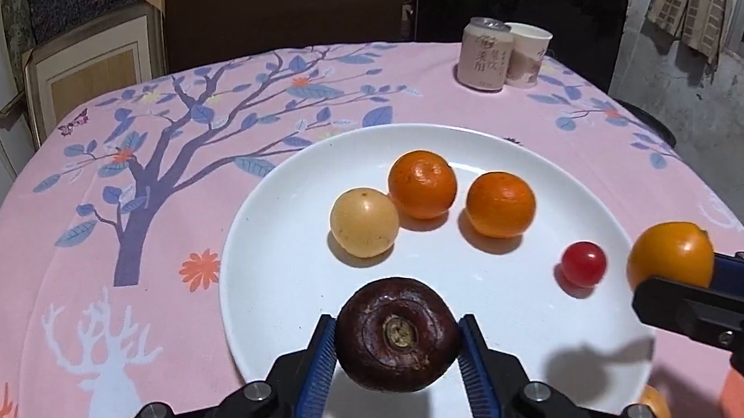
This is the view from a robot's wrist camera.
A point further along the ray from the pale yellow fruit @ (364, 215) past the paper cup lies on which side of the paper cup, left or right?
Right

Measuring horizontal pixel position from the image's left edge, is the pale yellow fruit @ (364, 215) nearer to that edge than the paper cup?
Yes

Towing the paper cup and the cherry tomato @ (581, 259) away from the lens together, is the cherry tomato @ (581, 259) the trailing one?
Yes

If a horizontal line sweeps down the photo from its top edge, which would it touch first, the cherry tomato @ (581, 259) or the paper cup?
The paper cup

Assuming they are the same real size, which would fill less of this camera's frame, the cherry tomato @ (581, 259) or the paper cup?
The paper cup

